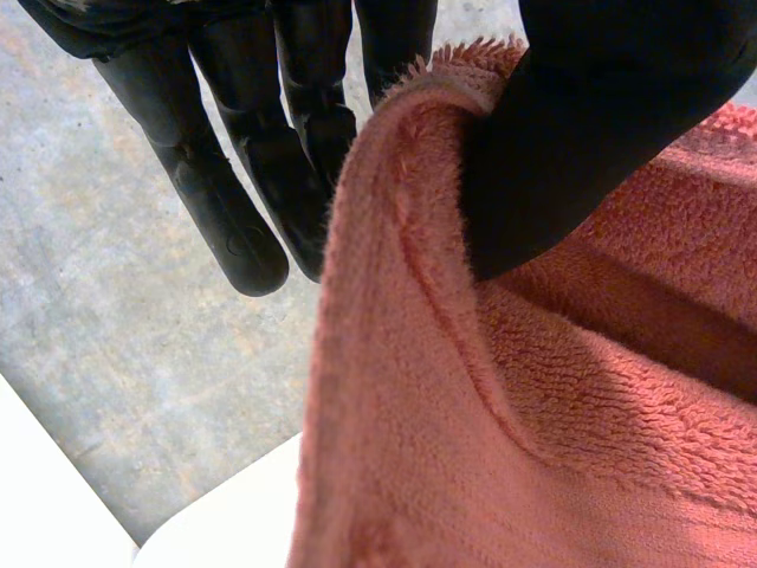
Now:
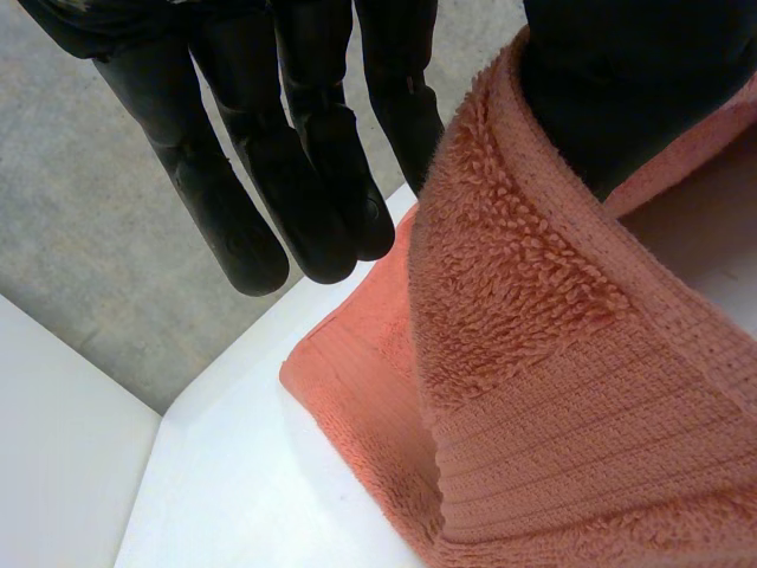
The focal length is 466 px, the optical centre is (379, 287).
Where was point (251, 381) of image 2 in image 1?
[246, 548]
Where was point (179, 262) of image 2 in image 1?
[198, 389]
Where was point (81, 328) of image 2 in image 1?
[84, 439]
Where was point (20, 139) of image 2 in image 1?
[85, 255]
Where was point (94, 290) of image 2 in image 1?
[108, 404]
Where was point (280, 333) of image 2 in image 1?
[284, 491]
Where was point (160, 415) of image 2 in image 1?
[137, 546]
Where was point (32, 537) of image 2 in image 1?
out of view
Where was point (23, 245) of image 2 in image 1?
[55, 350]
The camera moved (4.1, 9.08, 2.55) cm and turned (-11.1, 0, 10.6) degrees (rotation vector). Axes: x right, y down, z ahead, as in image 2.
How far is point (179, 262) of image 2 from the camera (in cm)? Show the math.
Same point in image 1: (198, 389)
Lens distortion: small
Without the rotation = (198, 389) rotated by (11.1, 0, -10.6) degrees = (216, 328)
Shift in y = 328 - 262 = 66 px
Pixels from centre = 328 - 287 = 41 px
Depth = (focal length · move down - pixels from centre · move ahead) / shift = (466 · 9.08 - 41 · 2.55) / 66 = (4231.28 - 104.55) / 66 = 4126.73 / 66 = 62.5 cm
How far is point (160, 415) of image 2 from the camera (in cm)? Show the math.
Same point in image 1: (137, 546)
Lens distortion: small
Without the rotation = (137, 546) rotated by (11.1, 0, -10.6) degrees = (198, 474)
Shift in y = 474 - 415 = 59 px
Pixels from centre = 474 - 287 = 187 px
Depth = (focal length · move down - pixels from centre · move ahead) / shift = (466 · 9.08 - 187 · 2.55) / 59 = (4231.28 - 476.85) / 59 = 3754.43 / 59 = 63.6 cm
